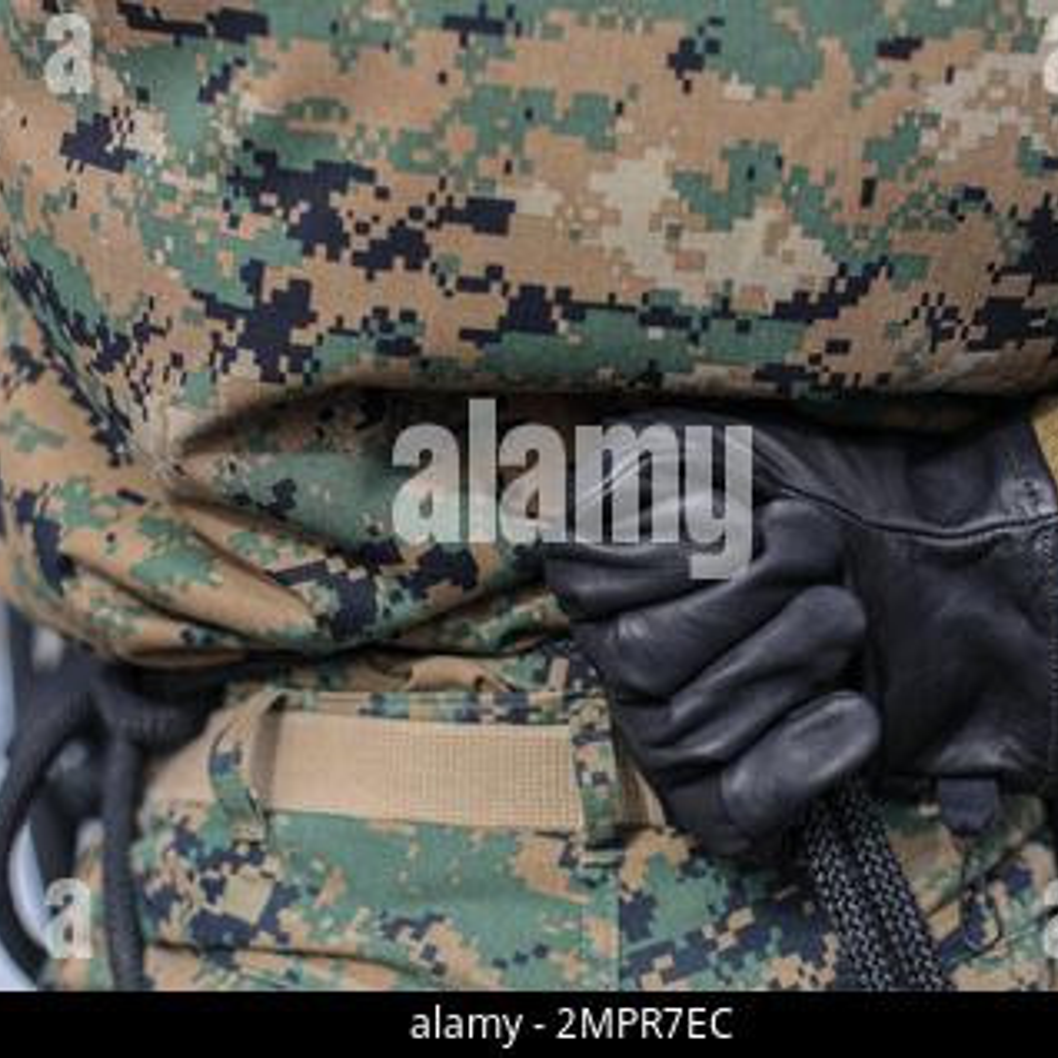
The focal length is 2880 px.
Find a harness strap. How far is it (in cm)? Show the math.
Position in the image: (400, 766)
Opposite edges: (174, 753), (653, 793)
Apparent size = √((653 - 174)² + (793 - 753)²) = 481 px
Actual size ≈ 17.1 cm
Distance from the camera = focal length × actual size / apparent size = 2880 × 17.1 / 481 = 102.4 cm
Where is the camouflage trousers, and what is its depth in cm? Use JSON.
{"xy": [557, 889], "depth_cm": 102.4}
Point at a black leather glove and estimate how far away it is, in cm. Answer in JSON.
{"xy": [840, 623], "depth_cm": 96.5}
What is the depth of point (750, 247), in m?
0.942
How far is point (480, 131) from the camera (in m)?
0.928
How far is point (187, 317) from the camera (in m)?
0.961
